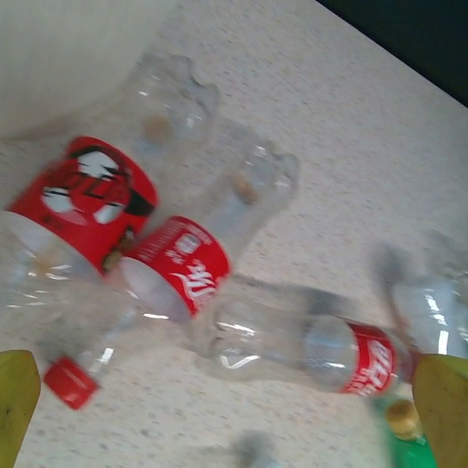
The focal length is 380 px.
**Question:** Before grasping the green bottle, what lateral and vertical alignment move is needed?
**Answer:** Jog 0.166 m to the right and 0.248 m down.

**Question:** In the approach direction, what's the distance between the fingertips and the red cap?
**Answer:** Estimated 0.080 m.

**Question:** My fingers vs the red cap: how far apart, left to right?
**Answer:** Close to 0.087 m to the left.

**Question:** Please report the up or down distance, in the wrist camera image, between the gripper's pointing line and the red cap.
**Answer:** Should be 0.092 m down.

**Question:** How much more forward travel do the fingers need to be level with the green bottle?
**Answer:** 0.151 m forward.

